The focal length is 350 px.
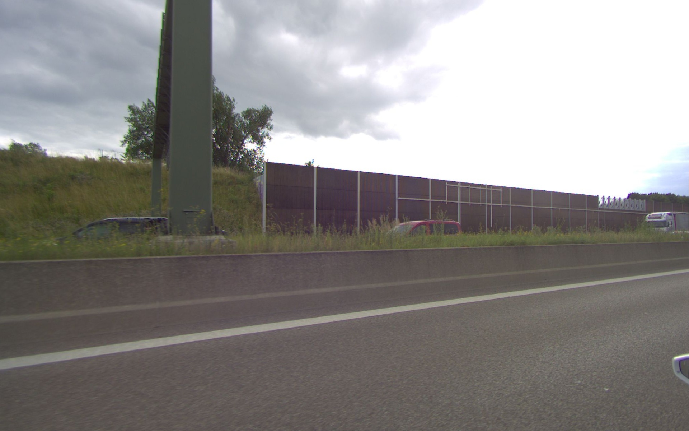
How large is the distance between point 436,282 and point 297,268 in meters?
3.09

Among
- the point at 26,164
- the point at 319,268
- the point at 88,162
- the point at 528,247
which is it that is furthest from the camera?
the point at 88,162

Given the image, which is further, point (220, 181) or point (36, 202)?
point (220, 181)

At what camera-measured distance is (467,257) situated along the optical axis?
7989 millimetres

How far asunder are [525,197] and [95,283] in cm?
5556

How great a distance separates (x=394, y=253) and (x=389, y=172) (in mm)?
32766

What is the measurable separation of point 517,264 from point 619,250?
5504 mm

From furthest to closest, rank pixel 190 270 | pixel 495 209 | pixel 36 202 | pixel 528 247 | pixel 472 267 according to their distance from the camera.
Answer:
pixel 495 209 > pixel 36 202 > pixel 528 247 > pixel 472 267 > pixel 190 270

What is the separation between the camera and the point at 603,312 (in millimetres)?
5828

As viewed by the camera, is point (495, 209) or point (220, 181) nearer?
point (220, 181)

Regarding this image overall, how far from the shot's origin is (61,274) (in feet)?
14.3

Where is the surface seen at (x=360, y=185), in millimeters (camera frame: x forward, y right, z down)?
(37292, 1454, -3328)

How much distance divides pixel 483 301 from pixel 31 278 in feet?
22.2

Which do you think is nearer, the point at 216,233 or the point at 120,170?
the point at 216,233

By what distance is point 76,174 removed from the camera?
3235cm

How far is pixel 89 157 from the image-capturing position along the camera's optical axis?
1401 inches

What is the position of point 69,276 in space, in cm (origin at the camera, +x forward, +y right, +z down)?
(440, -345, 70)

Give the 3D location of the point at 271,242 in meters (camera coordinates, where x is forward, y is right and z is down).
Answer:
(7.31, -1.56, 0.49)

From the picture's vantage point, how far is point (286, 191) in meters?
33.0

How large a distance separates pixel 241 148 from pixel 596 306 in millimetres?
71009

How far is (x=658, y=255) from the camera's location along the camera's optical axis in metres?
13.0

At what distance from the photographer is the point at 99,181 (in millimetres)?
32692

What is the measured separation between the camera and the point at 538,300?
6.67 metres
